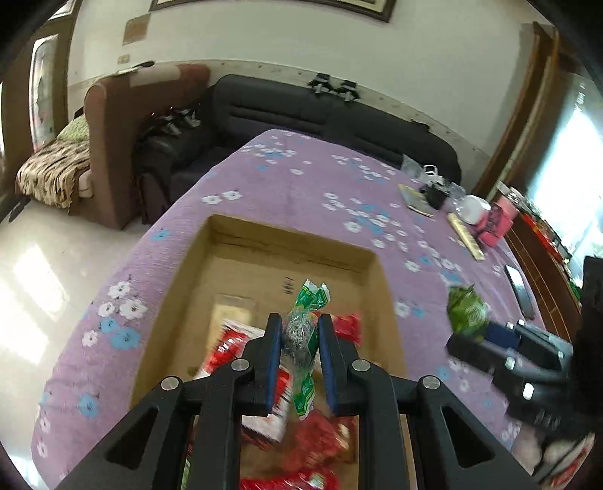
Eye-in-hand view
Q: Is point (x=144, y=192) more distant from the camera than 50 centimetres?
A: Yep
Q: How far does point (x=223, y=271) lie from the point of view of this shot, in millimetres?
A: 236 millimetres
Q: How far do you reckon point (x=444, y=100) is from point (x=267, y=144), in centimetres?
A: 158.5 centimetres
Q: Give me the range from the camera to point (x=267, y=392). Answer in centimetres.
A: 6.9 centimetres
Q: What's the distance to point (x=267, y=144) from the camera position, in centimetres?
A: 50.1 centimetres
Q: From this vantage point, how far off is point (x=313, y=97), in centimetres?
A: 116.9 centimetres
